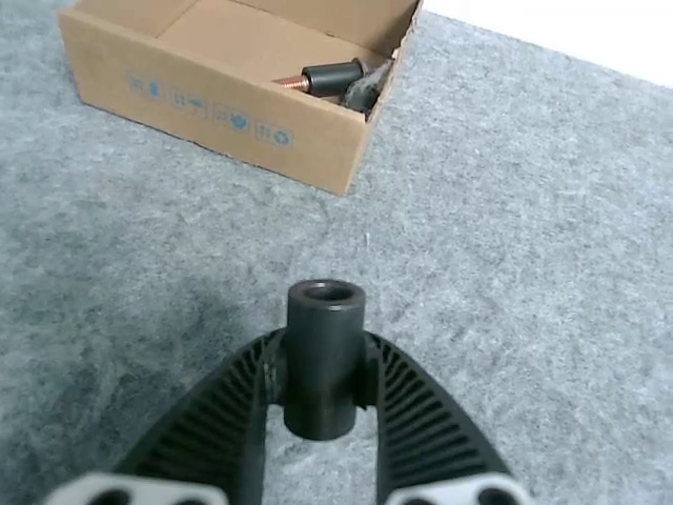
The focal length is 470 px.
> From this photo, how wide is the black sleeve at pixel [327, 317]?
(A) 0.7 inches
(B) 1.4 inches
A
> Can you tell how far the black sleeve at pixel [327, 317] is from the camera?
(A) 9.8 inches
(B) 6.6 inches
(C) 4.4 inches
C
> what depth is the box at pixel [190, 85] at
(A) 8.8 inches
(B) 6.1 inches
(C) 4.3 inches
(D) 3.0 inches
A
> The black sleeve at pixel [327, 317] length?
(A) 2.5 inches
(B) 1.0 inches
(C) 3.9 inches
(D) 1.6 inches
D
